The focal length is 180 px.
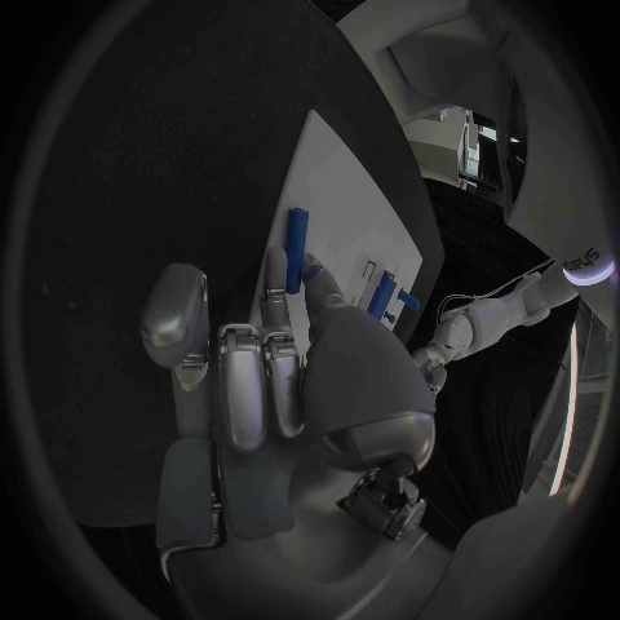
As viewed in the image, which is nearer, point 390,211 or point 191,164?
point 191,164

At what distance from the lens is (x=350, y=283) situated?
19.5 cm

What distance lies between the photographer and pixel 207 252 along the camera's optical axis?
0.097 metres

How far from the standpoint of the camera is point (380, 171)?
156mm

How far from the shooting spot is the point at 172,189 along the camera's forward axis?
2.76 inches

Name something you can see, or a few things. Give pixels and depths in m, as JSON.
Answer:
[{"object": "short blue bar", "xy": [296, 240], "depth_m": 0.120}]

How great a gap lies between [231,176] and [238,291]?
6.3cm

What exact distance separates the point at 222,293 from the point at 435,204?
161.1 centimetres

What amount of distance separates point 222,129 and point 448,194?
63.77 inches

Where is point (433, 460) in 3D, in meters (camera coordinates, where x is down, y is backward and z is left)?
(0.651, -0.650, -0.688)

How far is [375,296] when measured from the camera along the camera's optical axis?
21.2cm

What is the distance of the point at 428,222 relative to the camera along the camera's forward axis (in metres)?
0.299

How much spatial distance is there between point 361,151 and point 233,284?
14.6cm

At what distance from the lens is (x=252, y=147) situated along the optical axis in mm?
86

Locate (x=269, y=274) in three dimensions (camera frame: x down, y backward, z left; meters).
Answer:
(-0.019, -0.118, 0.025)

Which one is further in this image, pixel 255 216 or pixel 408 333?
pixel 408 333

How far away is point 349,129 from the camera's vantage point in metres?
0.115

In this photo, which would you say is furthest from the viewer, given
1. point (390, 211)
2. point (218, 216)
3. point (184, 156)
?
point (390, 211)
